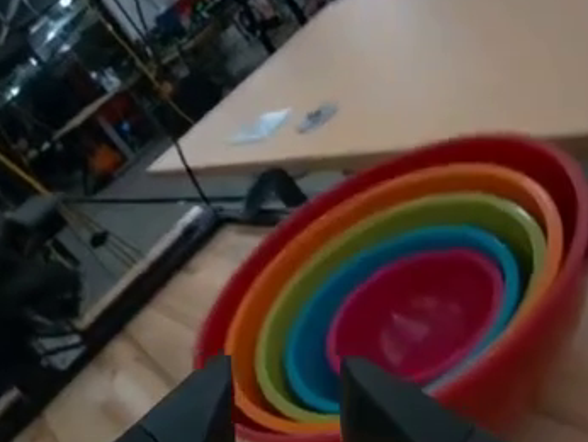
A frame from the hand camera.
What side-to-side motion aligns the claw with the green bowl at pixel (481, 211)? Answer in a sentence.
=> That's 146 mm right.
How much farther forward along the approach axis is the green bowl at pixel (481, 211) than the fingertips? Tell me briefly.
=> 246 mm or so.
